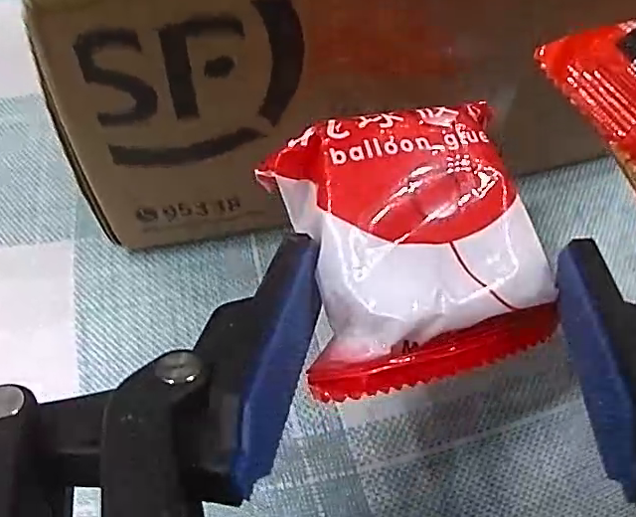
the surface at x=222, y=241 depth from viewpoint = 10.6 inches.
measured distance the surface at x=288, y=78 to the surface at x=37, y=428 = 5.5 inches.
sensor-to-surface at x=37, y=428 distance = 3.1 inches.
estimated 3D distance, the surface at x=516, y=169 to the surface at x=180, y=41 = 6.7 inches.
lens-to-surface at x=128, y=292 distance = 10.1 inches.
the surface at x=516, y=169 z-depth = 10.6 inches.
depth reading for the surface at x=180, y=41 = 6.5 inches.
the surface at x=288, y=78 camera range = 7.4 inches.
